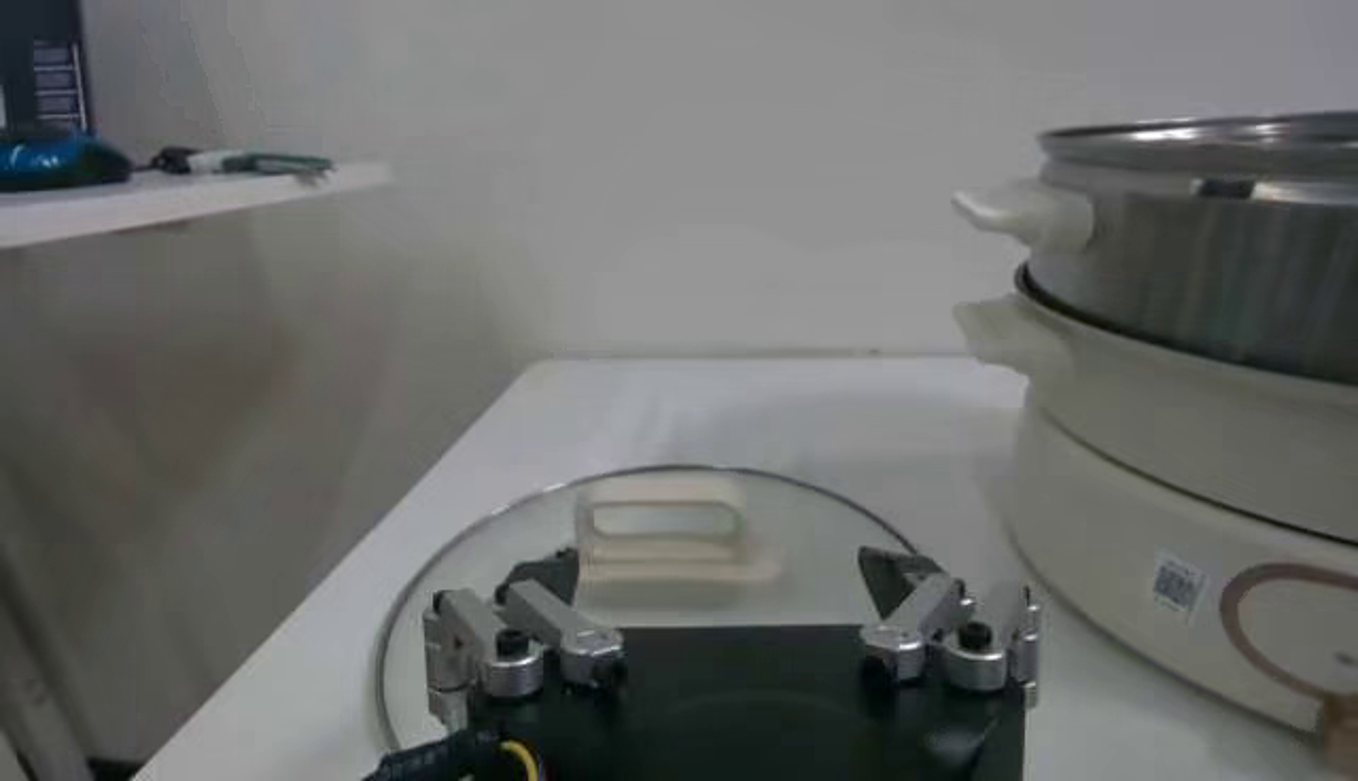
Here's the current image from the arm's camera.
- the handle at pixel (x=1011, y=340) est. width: 30 millimetres
